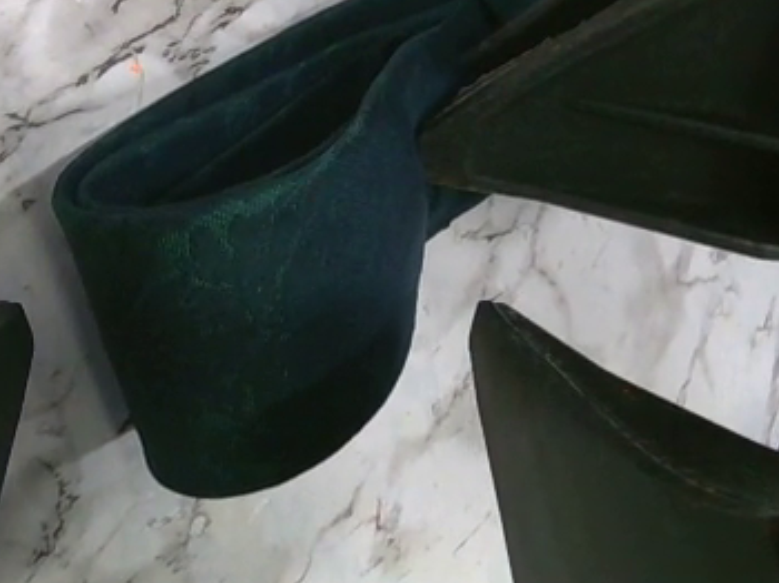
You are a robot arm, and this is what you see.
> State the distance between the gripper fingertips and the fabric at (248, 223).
approximately 1.0 inches
